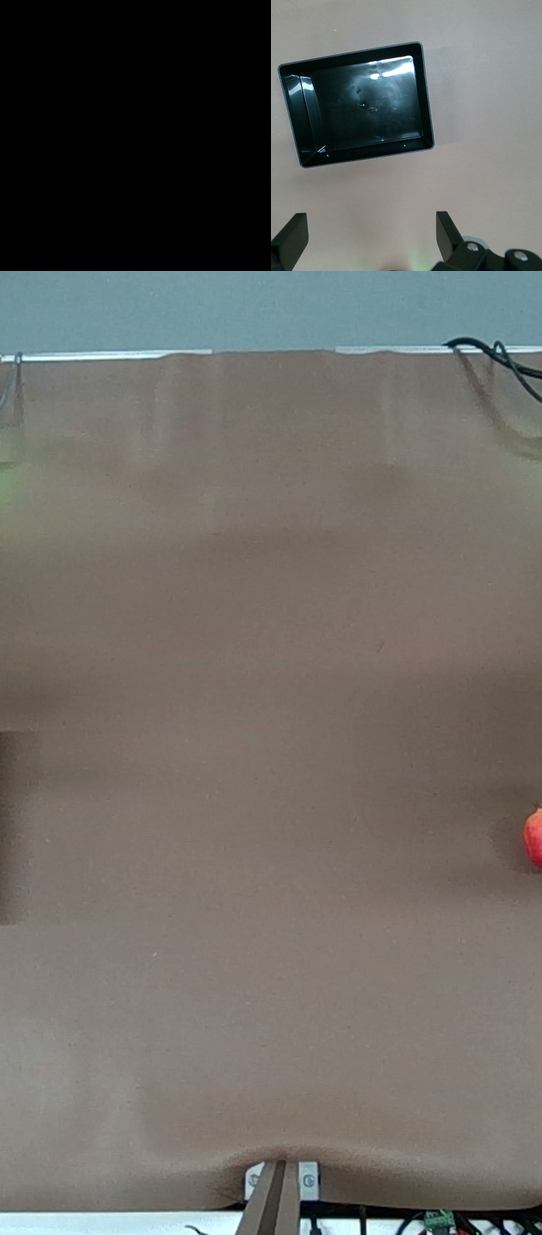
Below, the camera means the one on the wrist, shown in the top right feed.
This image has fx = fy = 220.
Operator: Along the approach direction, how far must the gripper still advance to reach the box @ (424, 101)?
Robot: 37.6 cm.
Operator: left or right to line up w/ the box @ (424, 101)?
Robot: Right.
